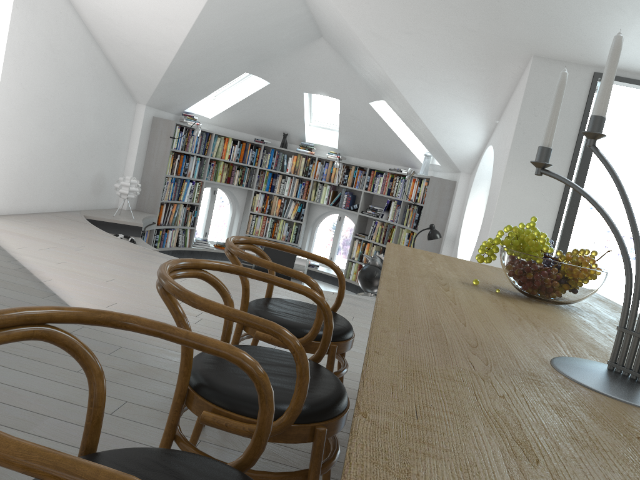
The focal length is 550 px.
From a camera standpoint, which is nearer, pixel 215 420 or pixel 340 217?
pixel 215 420

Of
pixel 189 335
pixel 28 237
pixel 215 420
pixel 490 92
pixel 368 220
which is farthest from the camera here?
pixel 368 220

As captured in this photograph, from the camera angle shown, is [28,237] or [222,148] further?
[222,148]

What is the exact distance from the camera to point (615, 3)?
404 cm

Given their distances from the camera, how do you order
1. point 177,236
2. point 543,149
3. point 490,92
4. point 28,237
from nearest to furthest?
point 543,149, point 28,237, point 490,92, point 177,236

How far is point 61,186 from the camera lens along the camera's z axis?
6.34 metres

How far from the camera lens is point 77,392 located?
87.7 inches

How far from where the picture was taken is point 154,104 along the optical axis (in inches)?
302

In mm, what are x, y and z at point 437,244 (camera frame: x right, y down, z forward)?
(1574, 278, 7439)

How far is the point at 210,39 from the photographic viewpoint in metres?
6.13

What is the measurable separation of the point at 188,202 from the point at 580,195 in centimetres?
574

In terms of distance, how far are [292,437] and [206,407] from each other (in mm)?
226

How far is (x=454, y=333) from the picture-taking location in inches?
45.9

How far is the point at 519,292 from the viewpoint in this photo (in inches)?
80.2

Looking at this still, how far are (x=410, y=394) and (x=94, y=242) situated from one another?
4907mm

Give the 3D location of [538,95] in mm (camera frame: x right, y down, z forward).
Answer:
(1880, -1097, 4769)

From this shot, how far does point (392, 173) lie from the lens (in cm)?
903

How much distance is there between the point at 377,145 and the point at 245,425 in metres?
7.84

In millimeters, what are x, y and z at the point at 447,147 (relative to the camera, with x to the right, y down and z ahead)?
(1516, -904, 6572)

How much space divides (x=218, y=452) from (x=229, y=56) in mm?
5723

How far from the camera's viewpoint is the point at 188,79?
719 cm

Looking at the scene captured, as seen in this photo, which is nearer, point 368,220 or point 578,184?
point 578,184

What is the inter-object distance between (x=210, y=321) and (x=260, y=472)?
88.3 inches
